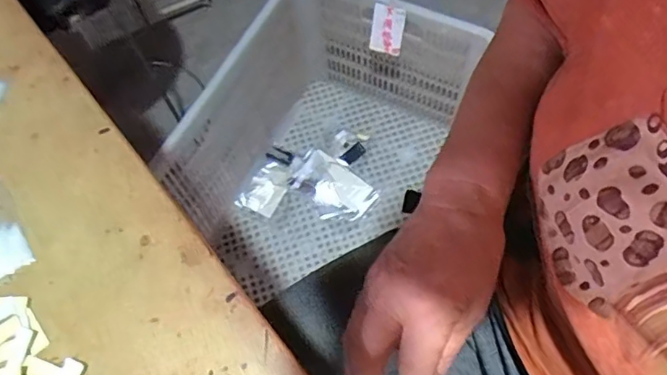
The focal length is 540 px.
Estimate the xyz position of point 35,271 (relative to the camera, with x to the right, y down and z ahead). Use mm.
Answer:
(-182, 51, 328)

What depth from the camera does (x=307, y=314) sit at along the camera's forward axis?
1.728ft

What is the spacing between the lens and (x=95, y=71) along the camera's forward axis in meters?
1.13

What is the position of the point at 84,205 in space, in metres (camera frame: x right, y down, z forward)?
(-0.159, 0.011, 0.343)

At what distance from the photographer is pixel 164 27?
1.46m

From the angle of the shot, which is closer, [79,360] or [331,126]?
[79,360]

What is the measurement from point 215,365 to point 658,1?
0.28 meters

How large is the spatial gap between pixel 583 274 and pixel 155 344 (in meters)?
0.25

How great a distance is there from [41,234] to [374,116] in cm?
98.4

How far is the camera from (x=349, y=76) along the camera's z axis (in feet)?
4.15

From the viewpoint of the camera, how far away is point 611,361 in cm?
30.0

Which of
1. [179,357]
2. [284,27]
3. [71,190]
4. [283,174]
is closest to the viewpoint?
[179,357]

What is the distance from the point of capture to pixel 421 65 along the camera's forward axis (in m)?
1.08

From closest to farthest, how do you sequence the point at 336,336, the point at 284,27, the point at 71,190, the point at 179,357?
the point at 179,357, the point at 71,190, the point at 336,336, the point at 284,27

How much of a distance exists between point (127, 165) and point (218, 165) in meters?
0.73

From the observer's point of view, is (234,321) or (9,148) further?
(9,148)

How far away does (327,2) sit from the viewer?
108.3 centimetres

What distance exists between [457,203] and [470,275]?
0.152ft

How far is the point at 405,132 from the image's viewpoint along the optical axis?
1234mm

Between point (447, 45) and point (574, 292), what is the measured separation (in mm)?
841

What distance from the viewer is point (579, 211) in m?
0.30

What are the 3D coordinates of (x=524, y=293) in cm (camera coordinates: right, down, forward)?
(14.1, 7.8, 39.6)

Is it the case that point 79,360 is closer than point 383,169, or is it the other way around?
point 79,360
